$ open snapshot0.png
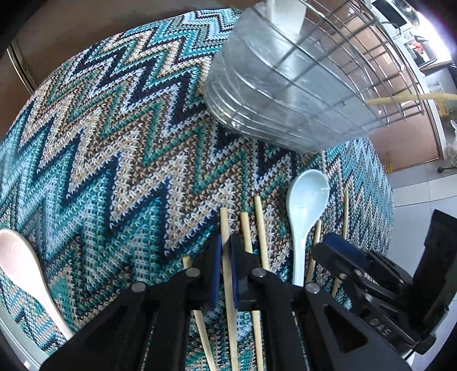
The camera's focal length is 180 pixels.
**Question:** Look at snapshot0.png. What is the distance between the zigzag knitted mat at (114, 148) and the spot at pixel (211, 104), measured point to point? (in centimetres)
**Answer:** ~8.0 centimeters

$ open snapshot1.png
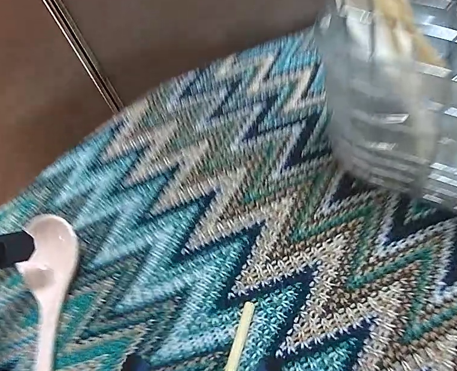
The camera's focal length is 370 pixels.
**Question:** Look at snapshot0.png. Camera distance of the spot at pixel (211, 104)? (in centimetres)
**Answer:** ~12.4 centimeters

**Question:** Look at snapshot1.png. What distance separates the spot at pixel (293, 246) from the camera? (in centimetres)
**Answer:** ~19.4 centimeters

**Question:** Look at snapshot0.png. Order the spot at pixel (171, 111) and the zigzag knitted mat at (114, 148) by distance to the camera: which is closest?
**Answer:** the zigzag knitted mat at (114, 148)

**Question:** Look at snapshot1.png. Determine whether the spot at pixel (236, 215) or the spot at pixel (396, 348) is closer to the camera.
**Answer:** the spot at pixel (396, 348)

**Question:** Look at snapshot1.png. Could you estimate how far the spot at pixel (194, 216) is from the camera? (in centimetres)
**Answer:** ~22.1 centimeters

